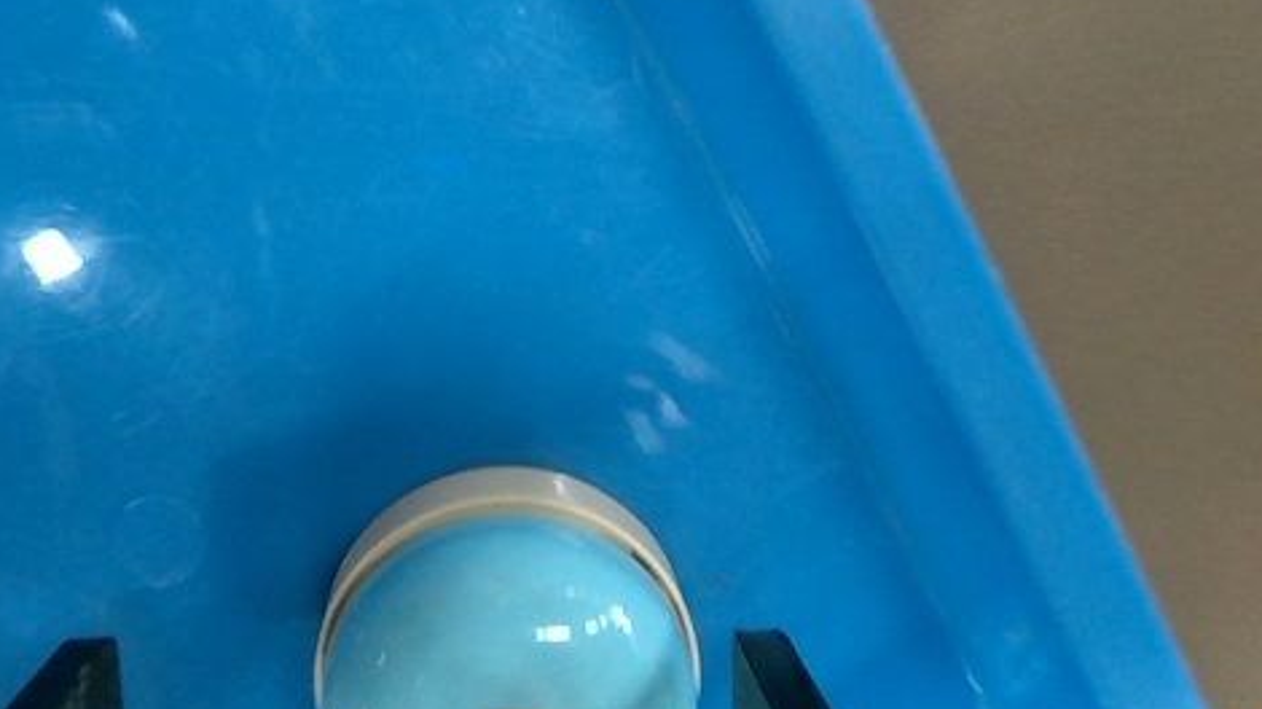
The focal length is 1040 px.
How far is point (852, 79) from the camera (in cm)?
14.2
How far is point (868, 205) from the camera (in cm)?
14.5
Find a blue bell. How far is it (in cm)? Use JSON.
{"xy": [508, 667], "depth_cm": 14.5}
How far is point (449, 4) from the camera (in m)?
0.167
